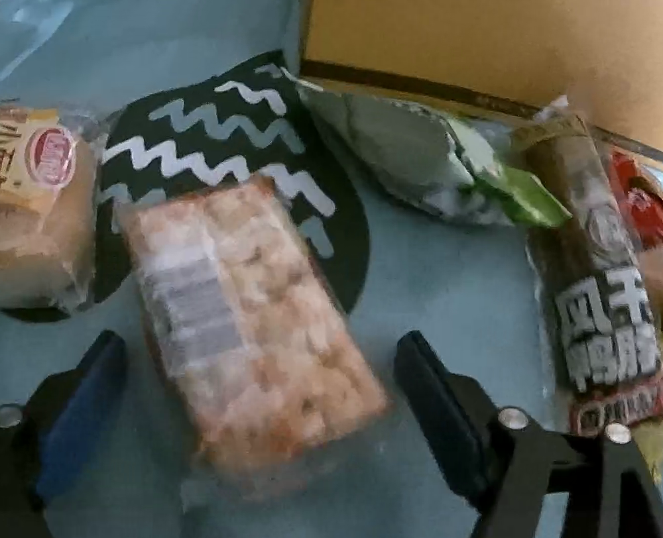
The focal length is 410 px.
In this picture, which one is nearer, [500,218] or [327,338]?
[327,338]

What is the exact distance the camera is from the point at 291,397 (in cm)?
8.7

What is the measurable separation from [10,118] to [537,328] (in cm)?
20.8

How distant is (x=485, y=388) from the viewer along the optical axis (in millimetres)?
130

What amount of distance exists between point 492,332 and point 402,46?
122mm

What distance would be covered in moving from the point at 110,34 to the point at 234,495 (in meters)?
0.239

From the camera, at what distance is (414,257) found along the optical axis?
0.485ft

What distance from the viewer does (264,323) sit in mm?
94

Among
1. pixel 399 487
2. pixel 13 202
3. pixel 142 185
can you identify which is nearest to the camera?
pixel 13 202

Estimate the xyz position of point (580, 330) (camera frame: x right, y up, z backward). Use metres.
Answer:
(0.091, -0.024, -0.127)

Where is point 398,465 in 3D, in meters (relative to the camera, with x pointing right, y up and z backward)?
(0.022, -0.059, -0.112)

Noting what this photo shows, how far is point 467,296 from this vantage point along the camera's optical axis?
145 mm

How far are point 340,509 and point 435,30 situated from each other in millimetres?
179

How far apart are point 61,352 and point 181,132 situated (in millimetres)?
100

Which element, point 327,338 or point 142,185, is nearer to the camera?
point 327,338

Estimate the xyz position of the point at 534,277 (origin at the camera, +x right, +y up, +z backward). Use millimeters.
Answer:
(85, -5, -156)

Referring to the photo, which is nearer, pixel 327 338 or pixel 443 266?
pixel 327 338

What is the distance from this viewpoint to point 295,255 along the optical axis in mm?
106

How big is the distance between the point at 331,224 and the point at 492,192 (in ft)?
0.193

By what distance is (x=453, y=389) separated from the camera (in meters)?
0.091

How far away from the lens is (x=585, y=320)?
12.6 centimetres

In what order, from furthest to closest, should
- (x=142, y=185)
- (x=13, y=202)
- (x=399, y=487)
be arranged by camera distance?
(x=142, y=185) → (x=399, y=487) → (x=13, y=202)

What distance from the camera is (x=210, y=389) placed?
84 mm
